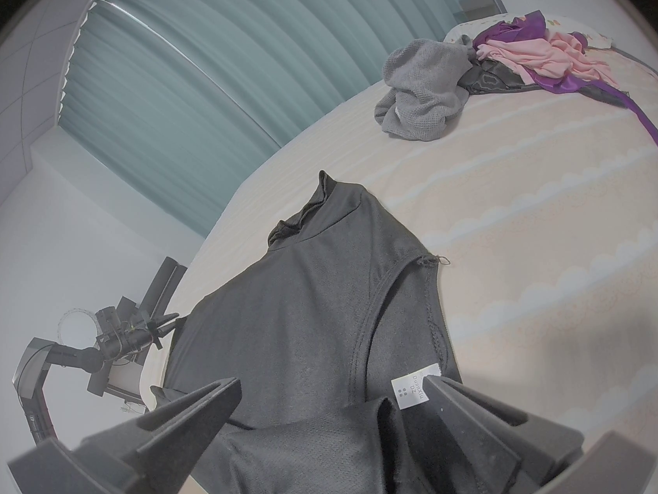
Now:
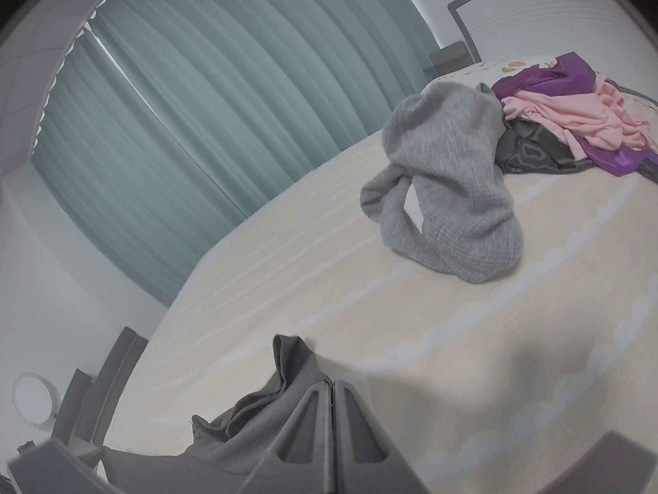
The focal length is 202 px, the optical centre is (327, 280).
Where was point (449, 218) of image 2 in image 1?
[407, 107]
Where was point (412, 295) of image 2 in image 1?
[393, 151]
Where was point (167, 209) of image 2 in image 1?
[204, 145]
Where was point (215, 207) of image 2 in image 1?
[250, 139]
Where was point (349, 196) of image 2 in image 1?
[369, 116]
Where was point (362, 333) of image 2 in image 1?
[366, 169]
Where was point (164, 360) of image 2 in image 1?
[220, 247]
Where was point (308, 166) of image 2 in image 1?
[338, 98]
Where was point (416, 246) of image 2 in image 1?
[397, 126]
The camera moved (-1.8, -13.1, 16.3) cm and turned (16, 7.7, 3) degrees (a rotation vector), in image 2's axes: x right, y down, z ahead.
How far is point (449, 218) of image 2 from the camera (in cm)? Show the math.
In image 1: (407, 107)
Lens distortion: too large to triangulate
Estimated depth ≈ 12.3 cm
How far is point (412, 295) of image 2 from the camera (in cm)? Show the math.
In image 1: (393, 151)
Lens distortion: too large to triangulate
Estimated depth ≈ 16.1 cm
